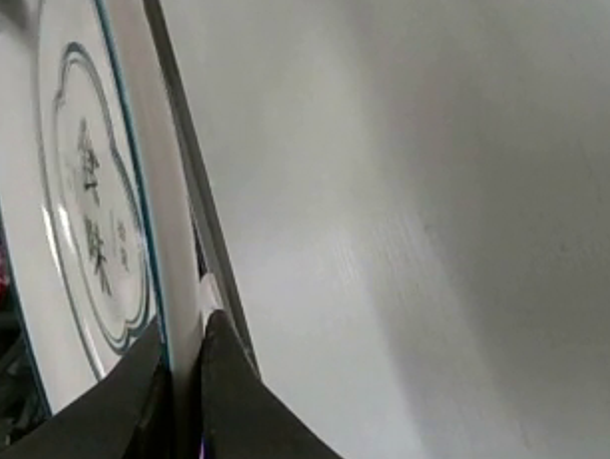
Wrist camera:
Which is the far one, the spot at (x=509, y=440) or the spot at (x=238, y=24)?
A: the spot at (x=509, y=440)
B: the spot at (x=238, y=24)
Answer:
B: the spot at (x=238, y=24)
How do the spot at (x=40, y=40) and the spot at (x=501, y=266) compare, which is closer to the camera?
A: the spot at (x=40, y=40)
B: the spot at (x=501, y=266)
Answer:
A: the spot at (x=40, y=40)
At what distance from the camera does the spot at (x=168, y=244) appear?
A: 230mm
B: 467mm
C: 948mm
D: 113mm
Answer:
D: 113mm
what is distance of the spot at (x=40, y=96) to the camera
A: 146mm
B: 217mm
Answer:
B: 217mm
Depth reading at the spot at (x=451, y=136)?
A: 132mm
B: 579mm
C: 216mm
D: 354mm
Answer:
D: 354mm
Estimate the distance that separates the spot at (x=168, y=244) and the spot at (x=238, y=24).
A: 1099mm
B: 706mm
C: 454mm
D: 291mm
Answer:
C: 454mm
